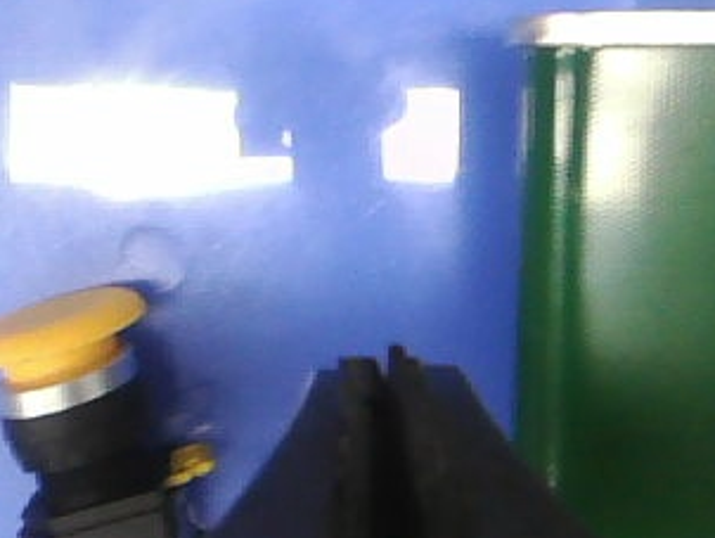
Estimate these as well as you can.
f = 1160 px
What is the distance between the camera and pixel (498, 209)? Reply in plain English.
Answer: Looks like 26.1 cm.
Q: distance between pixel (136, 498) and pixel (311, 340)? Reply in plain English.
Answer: Close to 5.2 cm.
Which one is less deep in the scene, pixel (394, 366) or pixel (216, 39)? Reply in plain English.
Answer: The closer one is pixel (394, 366).
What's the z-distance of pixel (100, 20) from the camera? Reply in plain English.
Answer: I'd say 25.5 cm.
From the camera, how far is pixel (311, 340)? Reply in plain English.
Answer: I'd say 26.8 cm.
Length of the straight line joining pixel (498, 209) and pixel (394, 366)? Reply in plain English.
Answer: I'd say 14.2 cm.
